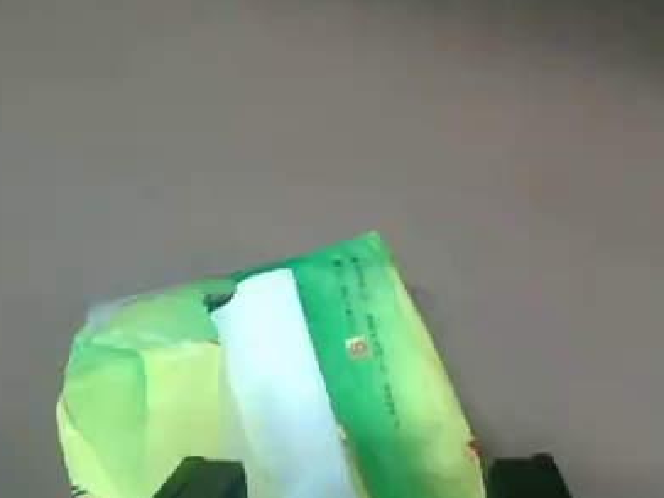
<question>Taking depth into account, what's the distance between point column 592, row 76 and the pack at pixel column 283, row 476? Use m.</question>
<answer>about 0.198 metres</answer>
<question>What distance is point column 134, row 365 from the camera at? Use m.</question>
<answer>about 0.195 metres</answer>
<question>How far apart, point to point, are point column 602, row 497 and point column 125, row 316? Use m.</question>
<answer>about 0.172 metres</answer>
<question>how far behind the pack at pixel column 283, row 476, depth-wise, is point column 521, row 95? Use m.</question>
<answer>about 0.092 metres</answer>
<question>I need to know if point column 125, row 434 is closer than 0.1 metres to the camera.</question>
<answer>no</answer>
<question>What's the range from the camera to point column 602, row 497? Use m.</question>
<answer>about 0.220 metres</answer>
